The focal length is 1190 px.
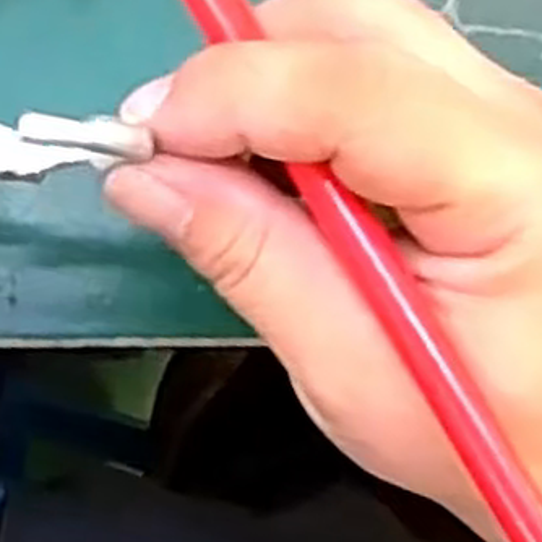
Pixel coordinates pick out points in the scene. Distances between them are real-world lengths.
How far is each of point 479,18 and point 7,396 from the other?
2.128 ft

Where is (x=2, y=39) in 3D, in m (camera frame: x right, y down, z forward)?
(-0.063, -0.054, 0.283)

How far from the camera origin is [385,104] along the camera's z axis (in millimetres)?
185

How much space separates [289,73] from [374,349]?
50 mm

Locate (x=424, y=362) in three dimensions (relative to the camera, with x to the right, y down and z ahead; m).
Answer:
(0.026, 0.015, 0.198)

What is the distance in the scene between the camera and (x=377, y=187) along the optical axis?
0.621 ft

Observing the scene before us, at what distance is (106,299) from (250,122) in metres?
0.10

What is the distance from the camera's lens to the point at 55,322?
11.04 inches

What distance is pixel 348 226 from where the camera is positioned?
0.20 meters

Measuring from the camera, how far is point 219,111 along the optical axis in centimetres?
18.9

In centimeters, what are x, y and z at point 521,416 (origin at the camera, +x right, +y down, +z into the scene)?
(4.3, 2.5, 20.3)

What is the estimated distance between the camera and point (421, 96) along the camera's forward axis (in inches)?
7.40

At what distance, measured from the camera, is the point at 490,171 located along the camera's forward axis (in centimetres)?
18.9

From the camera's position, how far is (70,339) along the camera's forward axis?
0.28m

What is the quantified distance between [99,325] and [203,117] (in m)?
0.10

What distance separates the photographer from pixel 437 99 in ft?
0.62
